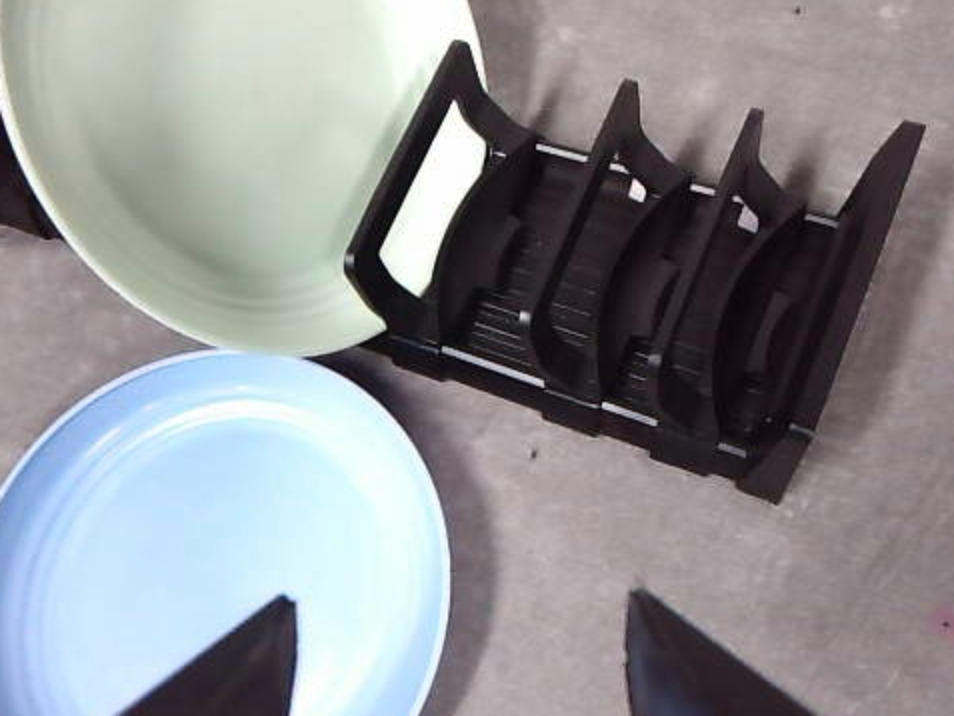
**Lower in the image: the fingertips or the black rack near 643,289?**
In the image, the fingertips appear lower than the black rack near 643,289.

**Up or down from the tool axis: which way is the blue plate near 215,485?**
Move down.

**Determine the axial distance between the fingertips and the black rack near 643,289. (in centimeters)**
25.7 centimeters from the fingertips.

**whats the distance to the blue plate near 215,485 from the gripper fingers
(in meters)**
approx 0.277 meters

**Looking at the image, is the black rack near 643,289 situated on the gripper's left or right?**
That's right.

